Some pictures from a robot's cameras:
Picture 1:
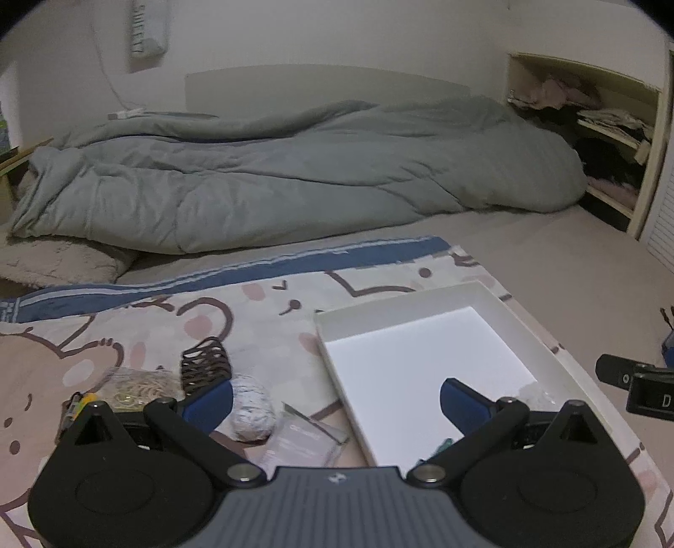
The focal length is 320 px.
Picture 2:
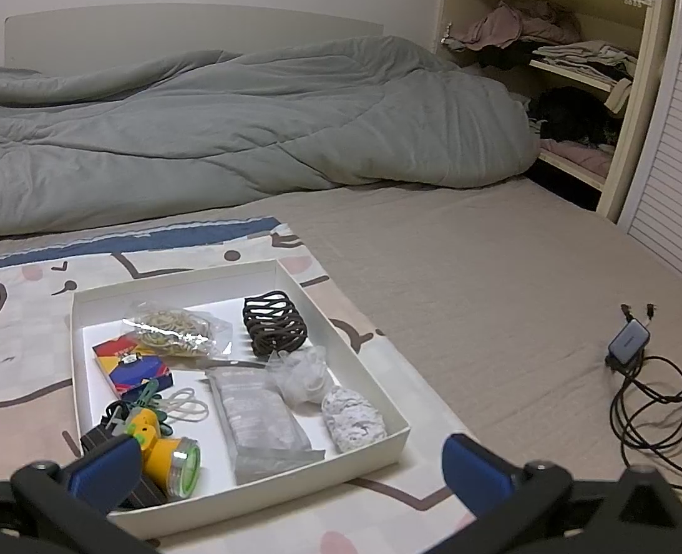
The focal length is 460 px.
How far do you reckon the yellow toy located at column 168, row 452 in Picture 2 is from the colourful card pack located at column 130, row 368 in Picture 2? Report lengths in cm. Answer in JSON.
{"result_cm": 14.4}
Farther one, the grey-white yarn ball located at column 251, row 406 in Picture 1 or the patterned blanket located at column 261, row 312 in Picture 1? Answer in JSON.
{"result": "patterned blanket"}
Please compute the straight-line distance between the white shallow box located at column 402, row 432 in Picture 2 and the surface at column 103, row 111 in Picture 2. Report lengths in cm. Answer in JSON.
{"result_cm": 87.3}
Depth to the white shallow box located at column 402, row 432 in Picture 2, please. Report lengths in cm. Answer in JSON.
{"result_cm": 37.9}
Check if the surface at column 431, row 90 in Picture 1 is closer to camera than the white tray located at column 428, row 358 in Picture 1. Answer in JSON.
{"result": false}
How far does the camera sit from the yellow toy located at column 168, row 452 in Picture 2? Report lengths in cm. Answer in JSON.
{"result_cm": 32.1}
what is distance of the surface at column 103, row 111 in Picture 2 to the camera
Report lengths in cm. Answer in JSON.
{"result_cm": 85.0}
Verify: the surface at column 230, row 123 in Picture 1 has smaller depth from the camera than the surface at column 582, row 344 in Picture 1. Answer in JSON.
{"result": false}
